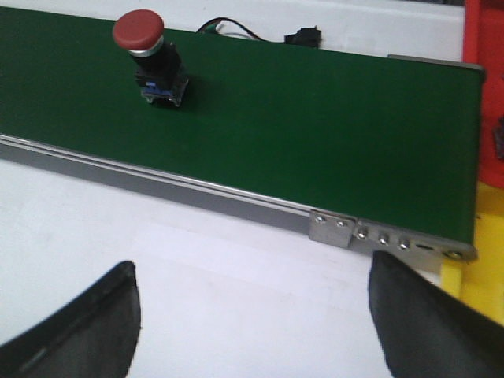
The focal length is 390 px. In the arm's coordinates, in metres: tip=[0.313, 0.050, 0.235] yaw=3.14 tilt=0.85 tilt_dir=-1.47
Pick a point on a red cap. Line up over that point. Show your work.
Red cap: at (138, 29)
Where the gripper would land: (294, 348)
Offset right in the picture ≈ -0.087 m
Offset up in the picture ≈ 0.196 m
Picture right, in the arm's axes = (cos(yaw), sin(yaw)) = (cos(3.14), sin(3.14)) = (-1.000, 0.002)
Picture up, in the arm's axes = (-sin(yaw), cos(yaw)) = (-0.002, -1.000)
Move = offset right * picture right + offset up * picture up = -0.087 * (-1.000, 0.002) + 0.196 * (-0.002, -1.000) = (0.087, -0.196) m
New position = tip + move = (0.313, 0.050) + (0.087, -0.196) = (0.400, -0.146) m
Distance to move = sqrt(0.087^2 + (-0.196)^2) = 0.214 m
Already lined up (within 0.02 m)? 0.214 >= 0.02, so no
